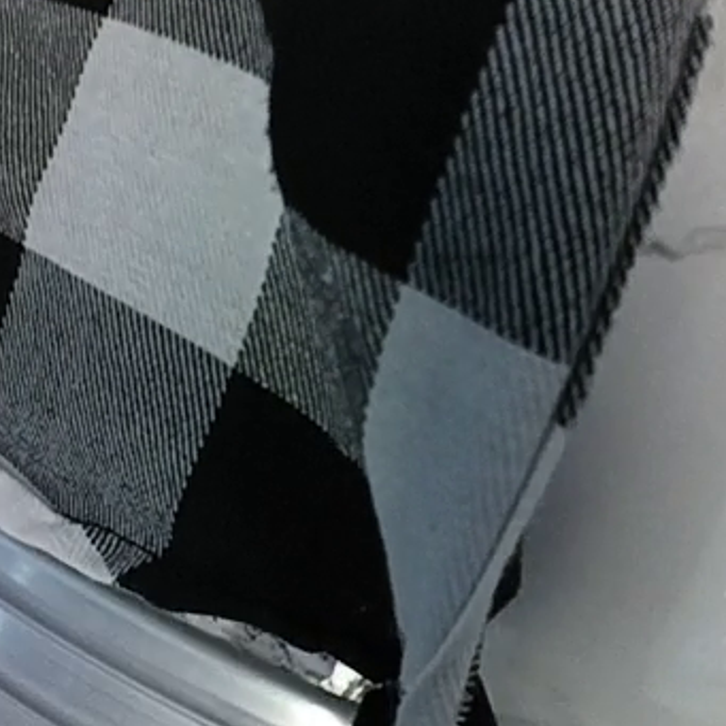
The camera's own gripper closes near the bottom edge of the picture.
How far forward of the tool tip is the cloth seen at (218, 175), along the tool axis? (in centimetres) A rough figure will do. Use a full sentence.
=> In the pointing direction, the distance still to close between the jaws and the cloth is 3 cm.
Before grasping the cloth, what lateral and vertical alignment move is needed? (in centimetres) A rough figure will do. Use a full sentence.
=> To face the cloth head-on, the hand should translate 2 cm left and 7 cm up.
